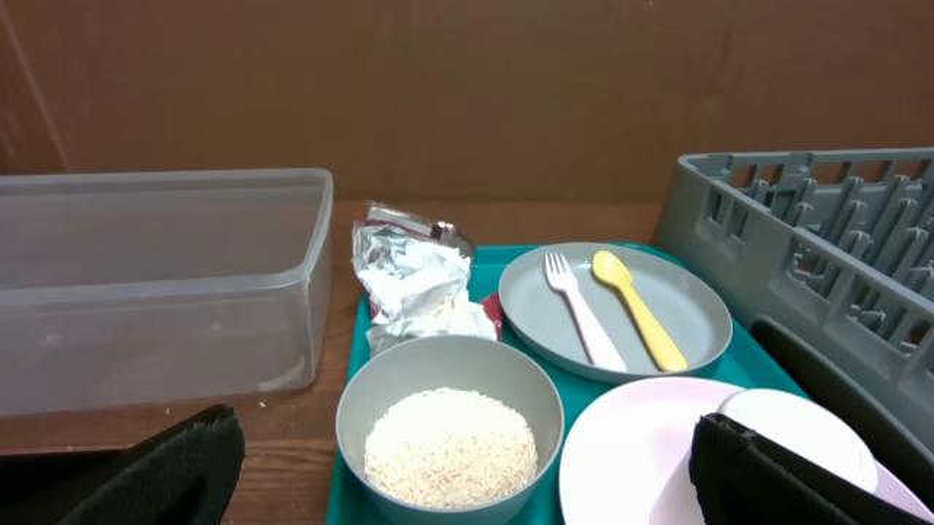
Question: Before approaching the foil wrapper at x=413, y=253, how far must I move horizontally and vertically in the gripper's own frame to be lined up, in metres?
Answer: 0.05 left; 0.09 down

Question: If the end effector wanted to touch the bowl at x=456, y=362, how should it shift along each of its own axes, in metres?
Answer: 0.01 left; 0.12 down; 0.17 forward

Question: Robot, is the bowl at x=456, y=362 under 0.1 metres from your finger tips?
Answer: No

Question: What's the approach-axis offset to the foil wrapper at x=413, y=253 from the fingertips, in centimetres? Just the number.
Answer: 28

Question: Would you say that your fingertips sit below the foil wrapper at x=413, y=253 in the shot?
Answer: Yes

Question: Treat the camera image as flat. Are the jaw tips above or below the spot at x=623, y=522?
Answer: Above

